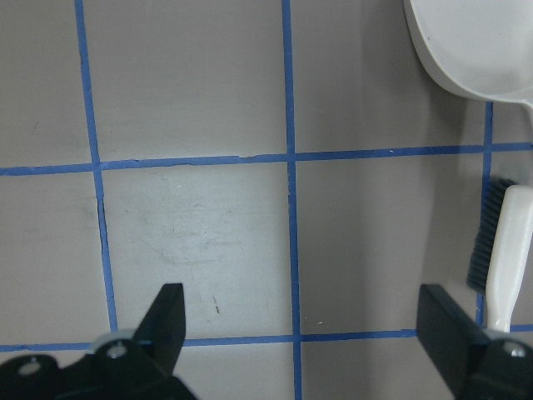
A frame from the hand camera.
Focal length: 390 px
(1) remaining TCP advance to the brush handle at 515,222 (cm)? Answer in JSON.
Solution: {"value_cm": 27.1}
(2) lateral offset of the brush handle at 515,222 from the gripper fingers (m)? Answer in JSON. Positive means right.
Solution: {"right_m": 0.249}
